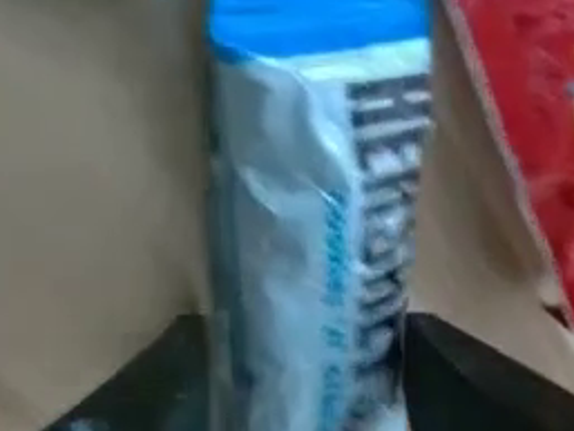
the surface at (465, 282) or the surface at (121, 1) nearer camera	the surface at (121, 1)
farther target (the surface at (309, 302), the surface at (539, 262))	the surface at (539, 262)
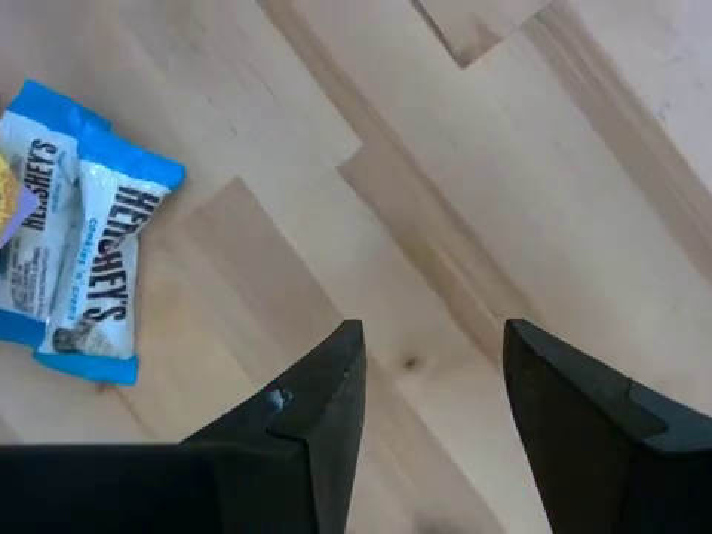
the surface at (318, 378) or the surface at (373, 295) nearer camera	the surface at (318, 378)
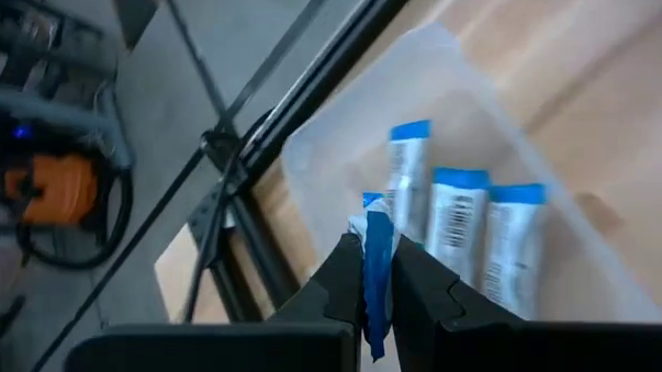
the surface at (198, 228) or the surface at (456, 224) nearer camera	the surface at (456, 224)
